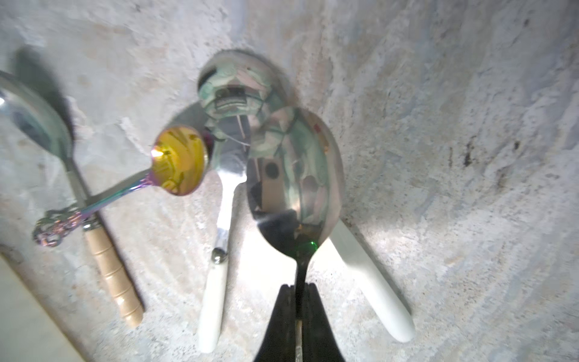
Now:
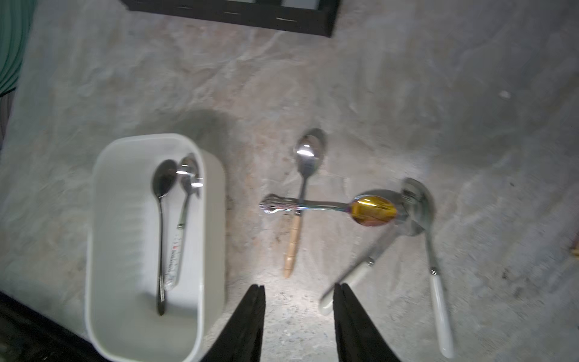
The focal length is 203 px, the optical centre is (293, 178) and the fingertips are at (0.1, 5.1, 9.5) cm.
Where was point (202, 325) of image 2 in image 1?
out of view
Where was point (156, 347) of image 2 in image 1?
out of view
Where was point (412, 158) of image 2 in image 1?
[203, 3]
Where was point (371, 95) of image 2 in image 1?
out of view
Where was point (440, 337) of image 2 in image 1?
[381, 316]
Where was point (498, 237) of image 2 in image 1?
[434, 86]
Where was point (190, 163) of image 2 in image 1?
out of view
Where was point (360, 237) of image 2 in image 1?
[201, 214]
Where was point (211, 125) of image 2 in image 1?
out of view
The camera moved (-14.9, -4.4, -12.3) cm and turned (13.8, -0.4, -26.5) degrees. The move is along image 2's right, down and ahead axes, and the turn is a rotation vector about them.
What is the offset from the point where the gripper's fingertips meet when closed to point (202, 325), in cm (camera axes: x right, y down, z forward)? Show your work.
Same point in image 1: out of view, so can't triangulate
Depth by eye ~ 22.2 cm
Right of the camera ~ -10.0 cm
Down from the camera ~ 15.0 cm
Offset = (right, down, depth) - fingertips = (-10.0, 15.0, 22.2) - (0.1, 5.1, 9.5) = (-10.1, 9.9, 12.7) cm
Is that point where the fingertips would close? no
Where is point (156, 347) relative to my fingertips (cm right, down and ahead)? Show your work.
Same point in image 1: out of view, so can't triangulate
Depth by eye ~ 24.4 cm
Right of the camera ~ -16.6 cm
Down from the camera ~ 18.9 cm
Offset = (right, down, depth) - fingertips = (-16.6, 18.9, 24.4) - (0.1, 5.1, 9.5) = (-16.7, 13.8, 14.9) cm
Is that point where the fingertips would close? no
